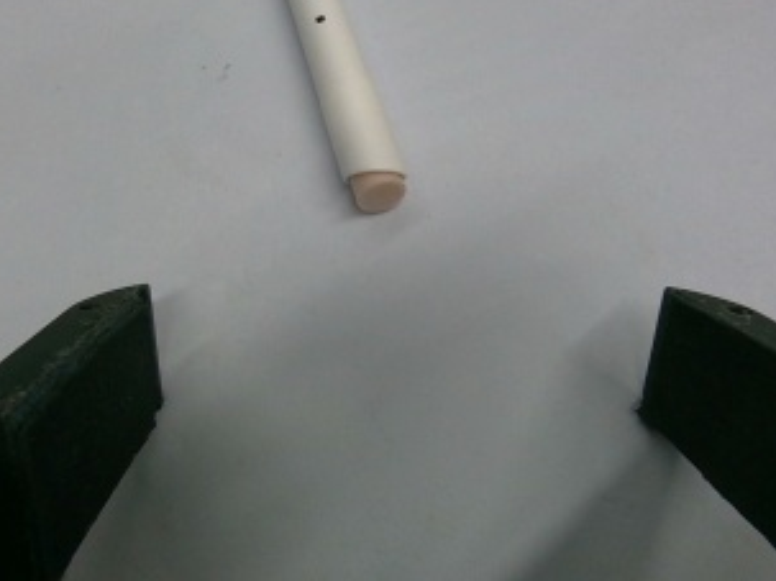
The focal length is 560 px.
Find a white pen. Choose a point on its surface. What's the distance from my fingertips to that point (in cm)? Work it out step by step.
Where the fingertips would meet: pixel (400, 311), depth ≈ 11.4 cm
White pen: pixel (362, 142), depth ≈ 11.4 cm
Forward = object depth − fingertip depth = 11.4 − 11.4 = 0.0 cm
Right of the fingertips ≈ -0.8 cm
Down from the fingertips ≈ -3.4 cm
Total distance = √(forward² + right² + down²) = √(0.0² + (-0.8)² + (-3.4)²) = 3.5 cm
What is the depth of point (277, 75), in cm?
13.8
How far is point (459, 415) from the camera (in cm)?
10.0
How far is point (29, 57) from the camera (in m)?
0.14
